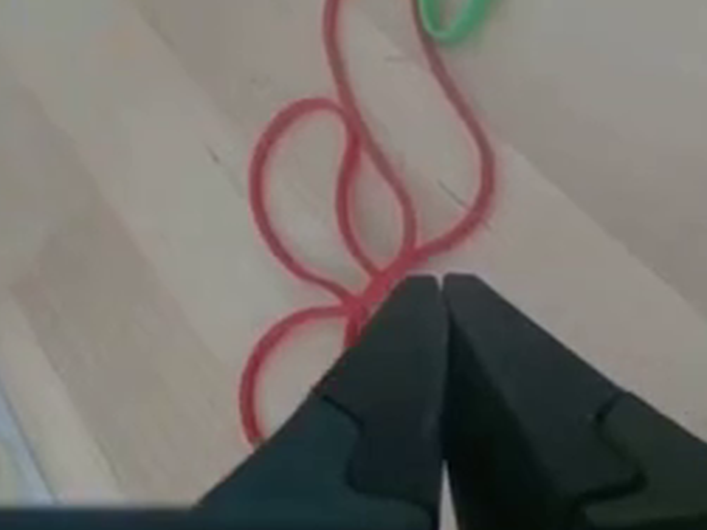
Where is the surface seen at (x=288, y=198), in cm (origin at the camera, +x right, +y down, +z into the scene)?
(-1.7, -1.8, 24.8)

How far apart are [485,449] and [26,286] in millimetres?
240

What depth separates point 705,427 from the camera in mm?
184

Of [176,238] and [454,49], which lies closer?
[454,49]

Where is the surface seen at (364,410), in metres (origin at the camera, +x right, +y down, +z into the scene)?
(0.001, 0.011, 0.072)

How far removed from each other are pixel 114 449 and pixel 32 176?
0.10 meters

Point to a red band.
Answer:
(359, 207)

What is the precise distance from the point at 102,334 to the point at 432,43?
0.422 ft

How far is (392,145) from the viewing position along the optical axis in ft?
0.77

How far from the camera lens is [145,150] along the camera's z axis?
0.28m

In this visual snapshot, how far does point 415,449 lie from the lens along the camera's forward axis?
6.7cm

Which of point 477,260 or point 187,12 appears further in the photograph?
point 187,12

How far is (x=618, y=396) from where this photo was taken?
0.248ft

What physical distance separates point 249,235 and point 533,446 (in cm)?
18.7

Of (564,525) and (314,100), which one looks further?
(314,100)

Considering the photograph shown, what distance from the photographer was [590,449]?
0.07m

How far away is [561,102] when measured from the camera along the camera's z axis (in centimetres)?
21.2

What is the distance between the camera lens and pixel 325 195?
0.795ft
